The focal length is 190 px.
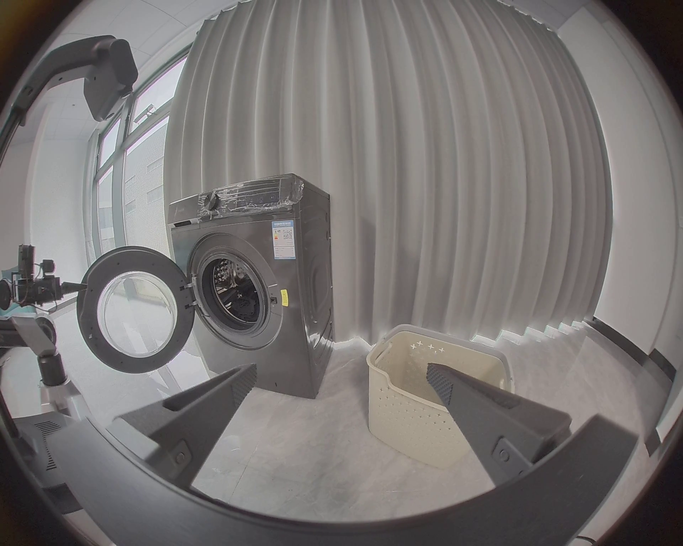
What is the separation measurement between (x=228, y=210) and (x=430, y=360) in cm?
82.9

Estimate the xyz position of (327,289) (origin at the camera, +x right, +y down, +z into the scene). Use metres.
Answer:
(-0.065, 0.076, 0.833)

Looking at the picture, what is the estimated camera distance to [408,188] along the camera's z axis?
2.664 feet

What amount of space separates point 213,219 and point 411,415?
0.820 metres

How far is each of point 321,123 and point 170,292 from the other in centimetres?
102.3

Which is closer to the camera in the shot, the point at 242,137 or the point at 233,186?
the point at 233,186

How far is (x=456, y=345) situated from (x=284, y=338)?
56.4cm

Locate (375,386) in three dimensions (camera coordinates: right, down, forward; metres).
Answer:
(0.091, 0.307, 0.446)

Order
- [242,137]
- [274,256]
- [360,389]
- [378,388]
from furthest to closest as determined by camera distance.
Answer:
[242,137], [360,389], [274,256], [378,388]

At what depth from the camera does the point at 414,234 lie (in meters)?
0.850

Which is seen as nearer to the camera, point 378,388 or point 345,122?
point 378,388

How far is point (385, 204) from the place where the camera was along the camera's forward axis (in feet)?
2.720

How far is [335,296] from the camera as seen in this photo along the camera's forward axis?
981 mm

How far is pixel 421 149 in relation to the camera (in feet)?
2.343

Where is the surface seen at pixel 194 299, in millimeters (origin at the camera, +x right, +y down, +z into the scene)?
(-599, 109, 624)

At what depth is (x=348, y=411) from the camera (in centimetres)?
62.6

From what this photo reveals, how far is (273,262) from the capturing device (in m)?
0.526

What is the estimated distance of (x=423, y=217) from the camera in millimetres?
806

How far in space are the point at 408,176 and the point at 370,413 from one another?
3.235 feet

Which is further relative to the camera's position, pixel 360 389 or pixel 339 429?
pixel 360 389

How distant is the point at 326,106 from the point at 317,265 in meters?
0.779

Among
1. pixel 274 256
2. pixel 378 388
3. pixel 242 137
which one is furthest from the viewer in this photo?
pixel 242 137

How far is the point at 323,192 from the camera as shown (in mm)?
742
